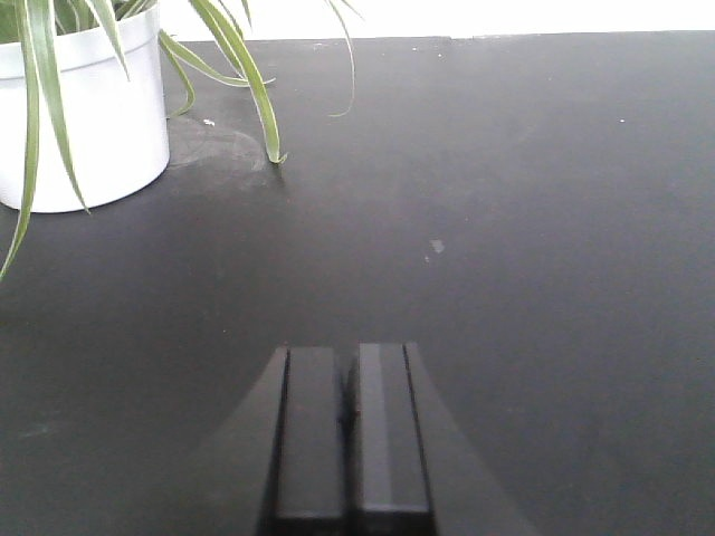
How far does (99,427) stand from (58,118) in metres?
0.157

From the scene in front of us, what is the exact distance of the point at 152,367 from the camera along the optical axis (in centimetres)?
29.6

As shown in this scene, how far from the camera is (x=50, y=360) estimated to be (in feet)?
0.998

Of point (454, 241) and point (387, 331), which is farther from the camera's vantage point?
point (454, 241)

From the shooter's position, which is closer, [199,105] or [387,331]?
[387,331]

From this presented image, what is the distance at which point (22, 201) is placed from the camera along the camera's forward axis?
0.321 meters

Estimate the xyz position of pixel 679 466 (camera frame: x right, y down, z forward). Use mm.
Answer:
(145, 96, 240)

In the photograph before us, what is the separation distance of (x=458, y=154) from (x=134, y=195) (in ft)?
0.882

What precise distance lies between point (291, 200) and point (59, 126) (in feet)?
0.582

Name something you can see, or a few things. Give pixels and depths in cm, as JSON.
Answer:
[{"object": "potted plant", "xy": [89, 124], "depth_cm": 38.3}, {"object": "black benchtop", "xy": [503, 223], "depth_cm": 39.0}]

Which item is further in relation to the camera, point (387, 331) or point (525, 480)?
point (387, 331)

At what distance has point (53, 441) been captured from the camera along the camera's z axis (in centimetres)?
26.3

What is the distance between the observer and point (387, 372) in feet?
0.349

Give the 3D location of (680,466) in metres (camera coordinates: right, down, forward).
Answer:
(0.146, 0.096, 0.240)

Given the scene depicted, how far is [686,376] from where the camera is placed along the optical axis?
27.8 cm

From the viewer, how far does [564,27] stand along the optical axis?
30.03 inches

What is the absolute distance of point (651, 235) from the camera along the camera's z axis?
1.220 ft

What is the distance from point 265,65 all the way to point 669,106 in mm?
442
